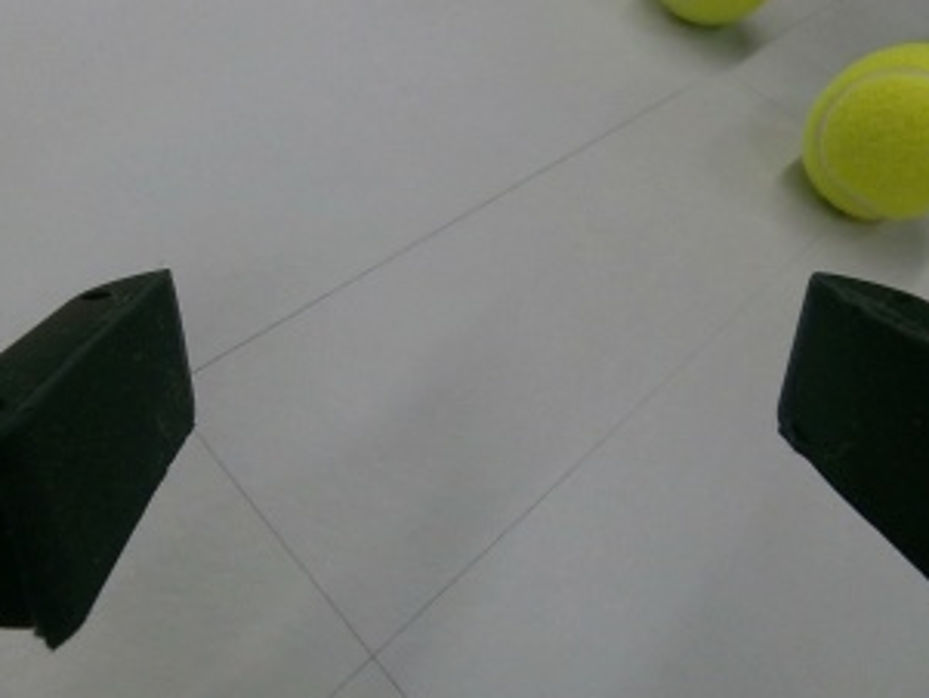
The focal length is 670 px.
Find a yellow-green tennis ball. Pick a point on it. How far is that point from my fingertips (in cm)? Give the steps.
Where the fingertips would meet: pixel (473, 332), depth ≈ 10.8 cm
Yellow-green tennis ball: pixel (908, 112), depth ≈ 23.8 cm
Forward = object depth - fingertip depth = 23.8 - 10.8 = 13.0 cm
Right of the fingertips ≈ 16.2 cm
Down from the fingertips ≈ -8.5 cm
Straight-line distance = √(forward² + right² + down²) = √(13.0² + 16.2² + (-8.5)²) = 22.4 cm
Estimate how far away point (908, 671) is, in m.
0.181
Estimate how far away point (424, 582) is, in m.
0.171
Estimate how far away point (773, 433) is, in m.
0.217
